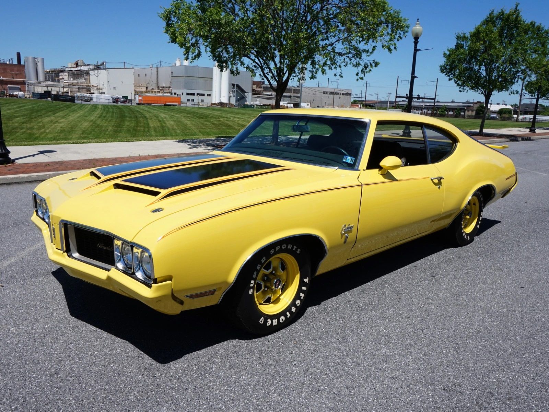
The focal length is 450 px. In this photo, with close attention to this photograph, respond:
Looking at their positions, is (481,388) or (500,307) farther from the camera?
(500,307)

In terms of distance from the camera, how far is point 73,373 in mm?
2725

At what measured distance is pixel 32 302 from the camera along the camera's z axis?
3.63 meters

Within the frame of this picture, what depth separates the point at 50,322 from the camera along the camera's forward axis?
333 centimetres

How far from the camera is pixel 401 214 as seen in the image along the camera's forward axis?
398 cm

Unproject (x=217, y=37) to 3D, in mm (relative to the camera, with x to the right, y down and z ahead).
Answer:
(-1604, -4748, 12727)

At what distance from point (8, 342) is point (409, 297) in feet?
10.3

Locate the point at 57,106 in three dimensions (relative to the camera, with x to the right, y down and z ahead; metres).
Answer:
(-15.88, -7.30, 32.97)

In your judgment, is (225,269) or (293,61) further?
(293,61)

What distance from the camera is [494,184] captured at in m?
5.40

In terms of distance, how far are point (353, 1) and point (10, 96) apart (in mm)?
74025

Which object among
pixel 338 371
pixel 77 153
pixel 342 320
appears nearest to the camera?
pixel 338 371

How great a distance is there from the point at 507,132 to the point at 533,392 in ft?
99.4

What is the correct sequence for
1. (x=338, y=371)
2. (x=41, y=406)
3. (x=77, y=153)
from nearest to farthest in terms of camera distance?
(x=41, y=406)
(x=338, y=371)
(x=77, y=153)

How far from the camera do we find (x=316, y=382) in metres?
2.73

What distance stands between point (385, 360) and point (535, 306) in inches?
70.6

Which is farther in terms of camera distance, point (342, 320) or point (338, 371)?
point (342, 320)

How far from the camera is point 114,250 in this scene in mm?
2695

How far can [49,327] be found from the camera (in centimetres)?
325

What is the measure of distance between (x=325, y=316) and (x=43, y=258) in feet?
9.70

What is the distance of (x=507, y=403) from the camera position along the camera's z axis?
2613 mm

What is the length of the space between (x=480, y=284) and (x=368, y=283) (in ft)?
3.59

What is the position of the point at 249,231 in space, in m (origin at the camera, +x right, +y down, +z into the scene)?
(-0.15, 0.16, 2.82)
